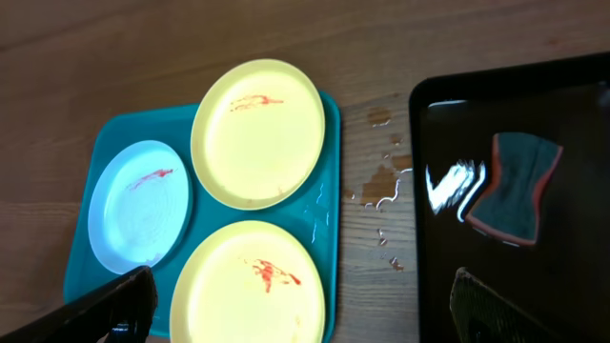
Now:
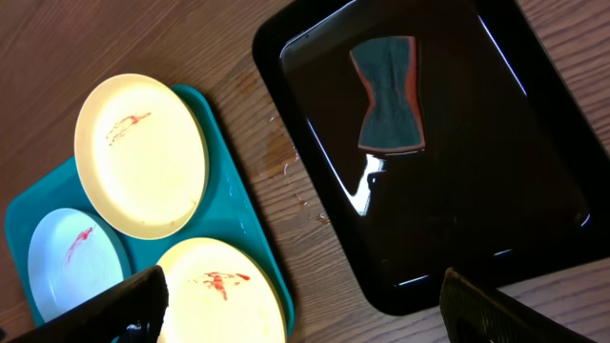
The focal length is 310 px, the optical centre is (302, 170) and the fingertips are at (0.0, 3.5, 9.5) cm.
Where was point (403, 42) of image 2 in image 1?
[553, 148]
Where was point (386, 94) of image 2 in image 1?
[519, 184]
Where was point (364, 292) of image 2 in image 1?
out of view
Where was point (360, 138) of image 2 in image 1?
[473, 209]
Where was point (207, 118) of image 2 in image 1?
[332, 129]
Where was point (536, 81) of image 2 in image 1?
out of view
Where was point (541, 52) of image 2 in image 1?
out of view
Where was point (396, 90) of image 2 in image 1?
[529, 185]
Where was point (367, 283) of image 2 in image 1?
out of view
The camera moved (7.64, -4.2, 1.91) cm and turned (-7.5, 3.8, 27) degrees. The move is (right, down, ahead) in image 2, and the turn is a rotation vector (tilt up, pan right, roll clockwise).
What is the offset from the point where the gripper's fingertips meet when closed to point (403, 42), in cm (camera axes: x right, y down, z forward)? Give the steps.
Same point in image 1: (553, 148)
Lens distortion: small
Without the rotation = (553, 148) rotated by (7.5, -3.8, -27) degrees = (485, 3)
Parallax in x = 485 - 403 = 82 px
Pixels from centre = 485 - 302 = 183 px
Depth = (focal length · move right - pixels from centre · move ahead) / parallax = (310 · 7.64 - 183 · 1.91) / 82 = (2368.4 - 349.53) / 82 = 2018.87 / 82 = 24.6 cm
Right of the camera = (x - centre x) · depth / focal length = (403 - 302) · 24.6 / 310 = 8.0 cm
Down from the camera = (y - centre y) · depth / focal length = (42 - 170) · 24.6 / 310 = -10.2 cm
From the fingertips = (right, down, depth) - fingertips = (8.0, -10.2, 24.6) - (0.0, 3.5, 9.5) = (8.0, -13.7, 15.1) cm
Between the fingers? no
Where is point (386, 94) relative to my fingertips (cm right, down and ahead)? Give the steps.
Same point in image 1: (519, 184)
Lens distortion: small
Without the rotation = (519, 184) rotated by (7.5, -3.8, -27) degrees = (469, 51)
Parallax in x = 469 - 386 = 83 px
Pixels from centre = 469 - 302 = 167 px
Depth = (focal length · move right - pixels from centre · move ahead) / parallax = (310 · 7.64 - 167 · 1.91) / 83 = (2368.4 - 318.97) / 83 = 2049.43 / 83 = 24.7 cm
Right of the camera = (x - centre x) · depth / focal length = (386 - 302) · 24.7 / 310 = 6.7 cm
Down from the camera = (y - centre y) · depth / focal length = (94 - 170) · 24.7 / 310 = -6.1 cm
From the fingertips = (right, down, depth) - fingertips = (6.7, -6.1, 24.7) - (0.0, 3.5, 9.5) = (6.7, -9.6, 15.2) cm
Between the fingers? no
